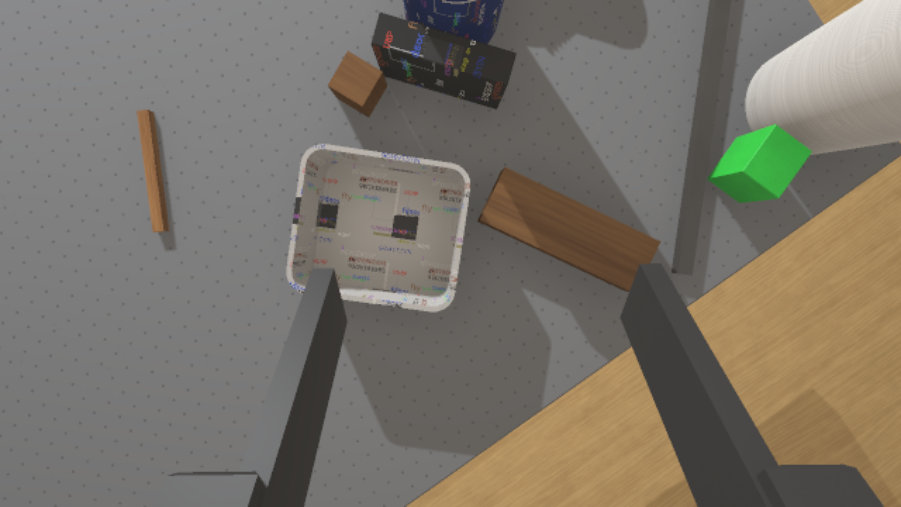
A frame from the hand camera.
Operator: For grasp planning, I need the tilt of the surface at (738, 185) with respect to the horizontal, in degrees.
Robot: about 90°
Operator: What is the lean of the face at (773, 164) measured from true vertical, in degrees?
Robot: about 90°
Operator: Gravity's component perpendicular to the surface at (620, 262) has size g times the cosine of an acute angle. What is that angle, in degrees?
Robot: about 0°
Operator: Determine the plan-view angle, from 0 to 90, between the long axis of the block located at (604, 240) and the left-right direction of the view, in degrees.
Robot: about 25°
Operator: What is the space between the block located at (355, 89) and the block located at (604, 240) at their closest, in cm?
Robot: about 11.4 centimeters
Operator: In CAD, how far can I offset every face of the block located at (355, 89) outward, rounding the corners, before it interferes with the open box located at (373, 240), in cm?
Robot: about 3.6 centimeters
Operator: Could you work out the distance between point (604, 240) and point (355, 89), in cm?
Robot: about 21.9 centimeters
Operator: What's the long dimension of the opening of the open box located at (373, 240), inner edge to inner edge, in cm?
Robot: about 11.0 centimeters
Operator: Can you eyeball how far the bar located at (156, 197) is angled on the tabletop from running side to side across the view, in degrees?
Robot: about 84°
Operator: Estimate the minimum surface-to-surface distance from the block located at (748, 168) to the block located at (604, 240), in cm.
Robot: about 7.1 centimeters
